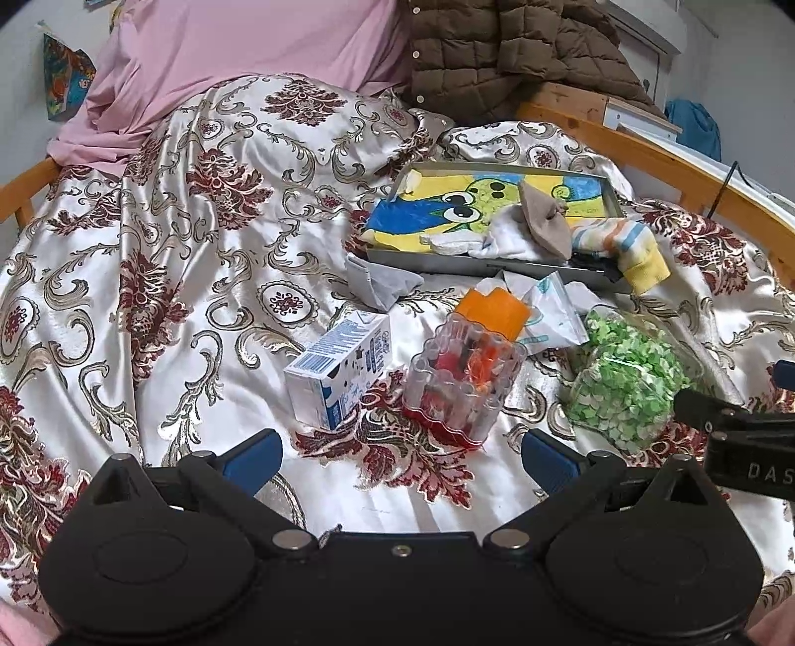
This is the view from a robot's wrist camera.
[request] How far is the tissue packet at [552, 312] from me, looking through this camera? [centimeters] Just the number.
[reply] 33.3
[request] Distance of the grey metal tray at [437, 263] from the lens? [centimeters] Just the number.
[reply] 46.1
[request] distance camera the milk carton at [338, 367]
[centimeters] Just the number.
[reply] 28.0
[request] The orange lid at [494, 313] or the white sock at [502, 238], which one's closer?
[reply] orange lid
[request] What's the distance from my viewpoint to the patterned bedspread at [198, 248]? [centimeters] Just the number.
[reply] 41.8
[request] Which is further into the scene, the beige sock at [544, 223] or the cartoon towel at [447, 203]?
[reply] cartoon towel
